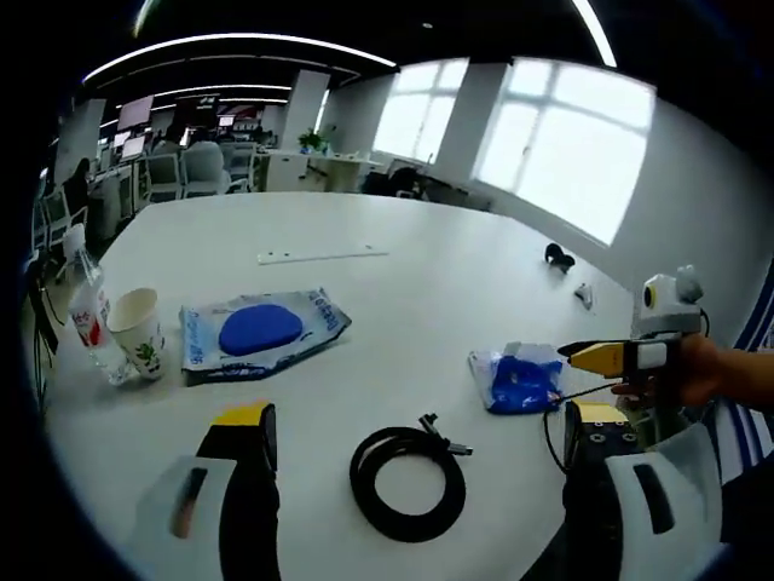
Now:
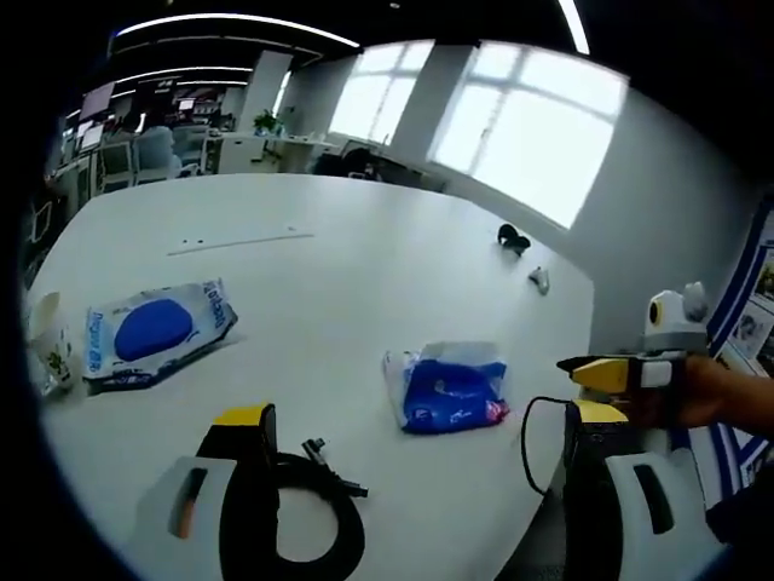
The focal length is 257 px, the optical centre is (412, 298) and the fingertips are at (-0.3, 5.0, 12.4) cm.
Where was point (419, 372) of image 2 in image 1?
[502, 365]
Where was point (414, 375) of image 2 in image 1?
[499, 367]
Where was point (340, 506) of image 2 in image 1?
[447, 467]
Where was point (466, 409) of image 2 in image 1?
[533, 396]
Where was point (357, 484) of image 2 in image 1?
[463, 446]
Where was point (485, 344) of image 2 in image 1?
[547, 346]
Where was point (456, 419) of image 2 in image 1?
[526, 403]
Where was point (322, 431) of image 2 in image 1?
[430, 409]
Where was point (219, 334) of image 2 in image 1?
[333, 335]
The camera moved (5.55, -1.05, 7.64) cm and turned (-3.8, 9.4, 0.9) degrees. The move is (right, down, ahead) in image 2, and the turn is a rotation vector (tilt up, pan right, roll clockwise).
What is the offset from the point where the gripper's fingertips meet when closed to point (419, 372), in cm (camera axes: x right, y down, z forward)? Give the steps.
Same point in image 1: (502, 365)
Lens distortion: too large to triangulate
Depth by eye: about 24.0 cm
Right of the camera: about 0.7 cm
Down from the camera: about 7.1 cm
From the fingertips = (right, down, depth) - fingertips = (0.7, 7.1, 24.0) - (-0.3, 5.0, 12.4) = (1.0, 2.1, 11.6) cm
Between the fingers? no
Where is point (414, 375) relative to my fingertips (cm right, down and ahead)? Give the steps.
Same point in image 1: (499, 367)
Lens distortion: too large to triangulate
Depth by eye: about 23.6 cm
Right of the camera: about 0.2 cm
Down from the camera: about 7.3 cm
From the fingertips = (right, down, depth) - fingertips = (0.2, 7.3, 23.6) - (-0.3, 5.0, 12.4) = (0.5, 2.3, 11.2) cm
Between the fingers? no
